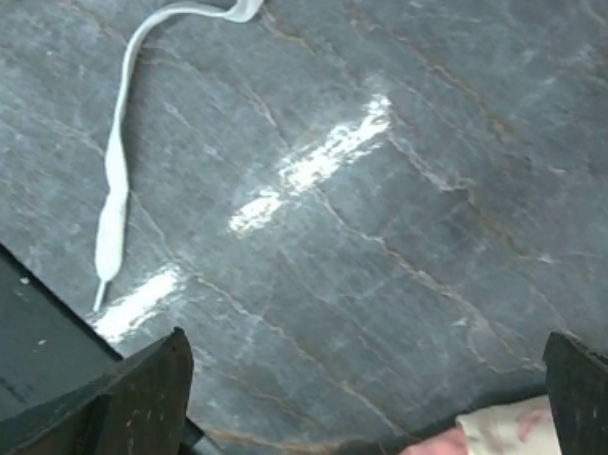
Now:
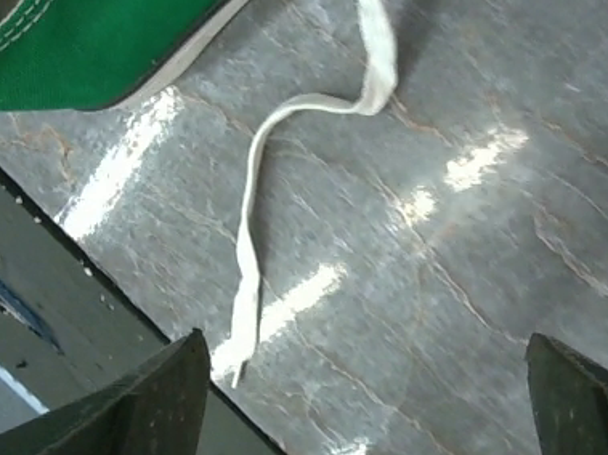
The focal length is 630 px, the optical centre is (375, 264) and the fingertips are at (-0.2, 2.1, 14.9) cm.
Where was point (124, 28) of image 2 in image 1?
out of view
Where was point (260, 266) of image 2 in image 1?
[129, 179]
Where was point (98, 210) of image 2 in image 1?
out of view
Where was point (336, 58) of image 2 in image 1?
out of view
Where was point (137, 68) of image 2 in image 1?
out of view
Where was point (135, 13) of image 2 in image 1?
out of view
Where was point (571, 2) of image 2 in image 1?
out of view
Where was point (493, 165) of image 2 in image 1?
[350, 73]
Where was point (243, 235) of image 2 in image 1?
[114, 146]
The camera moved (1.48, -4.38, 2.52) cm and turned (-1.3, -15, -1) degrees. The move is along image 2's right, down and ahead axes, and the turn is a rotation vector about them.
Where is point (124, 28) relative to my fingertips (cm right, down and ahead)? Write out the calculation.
In image 1: out of view, so can't triangulate
Estimated depth: about 16.8 cm
Right of the camera: about -6.8 cm
Down from the camera: about -6.4 cm
Offset = (right, down, depth) - fingertips = (-6.8, -6.4, 16.8) - (-0.2, 2.1, 14.9) = (-6.6, -8.5, 1.9) cm
Between the fingers? no
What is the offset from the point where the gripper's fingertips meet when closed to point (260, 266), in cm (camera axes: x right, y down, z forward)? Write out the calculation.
In image 1: (129, 179)
Lens distortion: small
With the camera's turn undone = (129, 179) rotated by (1.3, 15, 1) degrees = (306, 167)
Disparity in y = 167 - 266 = -99 px
Pixels from centre = 167 - 264 = -97 px
Depth = (focal length * move down - pixels from centre * move ahead) / disparity = (630 * (-4.38) - (-97) * 2.52) / (-99) = (-2759.4 - (-244.44)) / (-99) = -2514.96 / (-99) = 25.4 cm
Right of the camera = (x - centre x) * depth / focal length = (260 - 375) * 25.4 / 630 = -4.6 cm
Down from the camera = (y - centre y) * depth / focal length = (266 - 264) * 25.4 / 630 = 0.1 cm
Offset = (right, down, depth) - fingertips = (-4.6, 0.1, 25.4) - (-0.2, 2.1, 14.9) = (-4.4, -2.0, 10.5) cm
Between the fingers? no
